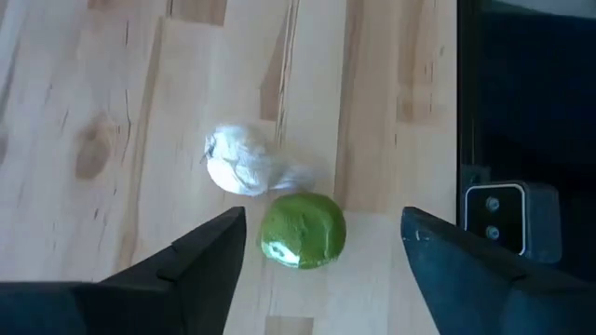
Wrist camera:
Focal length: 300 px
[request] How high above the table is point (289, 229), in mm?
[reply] Its height is 37 mm.
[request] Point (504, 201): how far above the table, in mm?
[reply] Its height is 39 mm.
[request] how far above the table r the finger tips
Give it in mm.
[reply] I'd estimate 91 mm.
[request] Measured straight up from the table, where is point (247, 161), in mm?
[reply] It's 39 mm up.
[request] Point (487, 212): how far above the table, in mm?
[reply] Its height is 28 mm.
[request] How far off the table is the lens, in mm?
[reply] It's 199 mm up.
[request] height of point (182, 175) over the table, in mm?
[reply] It's 0 mm up.
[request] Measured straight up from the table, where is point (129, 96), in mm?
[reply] Its height is 0 mm.
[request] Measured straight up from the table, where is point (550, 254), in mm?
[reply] It's 52 mm up.
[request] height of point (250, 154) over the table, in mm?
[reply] It's 40 mm up.
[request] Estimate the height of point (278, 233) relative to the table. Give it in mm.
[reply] It's 35 mm up.
